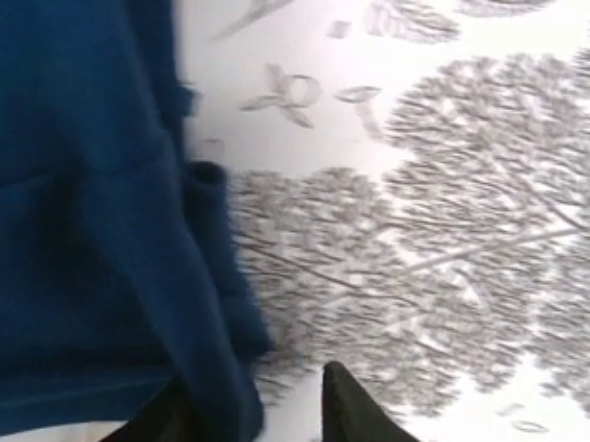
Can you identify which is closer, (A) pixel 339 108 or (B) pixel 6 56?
(B) pixel 6 56

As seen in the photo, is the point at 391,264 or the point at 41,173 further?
the point at 391,264

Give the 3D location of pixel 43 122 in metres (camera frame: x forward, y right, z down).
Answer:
(0.123, -0.041, -0.016)

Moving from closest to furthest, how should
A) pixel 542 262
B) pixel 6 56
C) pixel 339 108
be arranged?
pixel 6 56
pixel 339 108
pixel 542 262

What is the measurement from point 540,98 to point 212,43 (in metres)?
0.064

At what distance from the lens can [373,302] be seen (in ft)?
0.520

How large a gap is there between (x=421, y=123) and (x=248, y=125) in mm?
33

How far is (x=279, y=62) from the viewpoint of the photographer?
0.132 metres

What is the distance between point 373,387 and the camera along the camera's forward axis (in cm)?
16.9

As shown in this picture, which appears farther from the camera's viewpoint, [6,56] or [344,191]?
[344,191]

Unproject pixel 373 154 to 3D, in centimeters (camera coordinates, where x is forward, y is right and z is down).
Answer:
(14.4, 1.5, -1.2)

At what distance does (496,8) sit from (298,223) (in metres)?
0.052

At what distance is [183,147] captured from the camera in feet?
0.432

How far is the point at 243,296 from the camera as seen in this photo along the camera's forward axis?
0.483 ft

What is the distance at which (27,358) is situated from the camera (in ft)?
0.464

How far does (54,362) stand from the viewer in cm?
14.3

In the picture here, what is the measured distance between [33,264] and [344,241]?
5.9cm

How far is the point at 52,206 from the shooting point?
12.9 cm

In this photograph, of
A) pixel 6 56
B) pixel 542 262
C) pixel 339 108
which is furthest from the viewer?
pixel 542 262

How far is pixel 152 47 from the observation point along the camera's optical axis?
123 mm

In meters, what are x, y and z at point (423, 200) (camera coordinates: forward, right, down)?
(0.151, 0.025, -0.004)
